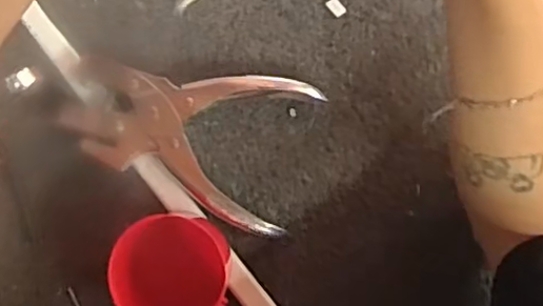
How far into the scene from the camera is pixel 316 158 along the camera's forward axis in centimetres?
43.1

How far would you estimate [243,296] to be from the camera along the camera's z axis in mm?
407

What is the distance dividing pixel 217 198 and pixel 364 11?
161 millimetres

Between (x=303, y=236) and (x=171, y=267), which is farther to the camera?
(x=303, y=236)

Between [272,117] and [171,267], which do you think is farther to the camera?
[272,117]

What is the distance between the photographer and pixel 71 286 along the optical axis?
0.40 m

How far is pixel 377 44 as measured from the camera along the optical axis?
446mm

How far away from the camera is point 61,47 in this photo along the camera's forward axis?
420mm

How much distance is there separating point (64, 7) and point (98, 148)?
103 millimetres

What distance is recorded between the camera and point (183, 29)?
437mm

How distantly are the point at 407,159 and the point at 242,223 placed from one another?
116 mm

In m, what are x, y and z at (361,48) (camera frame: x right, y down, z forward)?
(0.058, -0.069, 0.444)

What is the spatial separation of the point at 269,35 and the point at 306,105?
0.05 meters

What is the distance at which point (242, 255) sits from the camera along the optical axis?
16.32 inches

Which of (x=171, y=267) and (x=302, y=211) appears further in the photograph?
(x=302, y=211)

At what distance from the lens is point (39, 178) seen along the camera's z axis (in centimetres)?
40.5

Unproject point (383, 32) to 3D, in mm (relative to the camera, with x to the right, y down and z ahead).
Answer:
(73, -80, 448)

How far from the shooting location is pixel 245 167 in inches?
16.75

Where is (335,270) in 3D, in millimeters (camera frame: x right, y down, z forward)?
(38, 73, 420)

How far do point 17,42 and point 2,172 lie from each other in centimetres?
8.9

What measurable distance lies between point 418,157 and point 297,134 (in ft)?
0.26
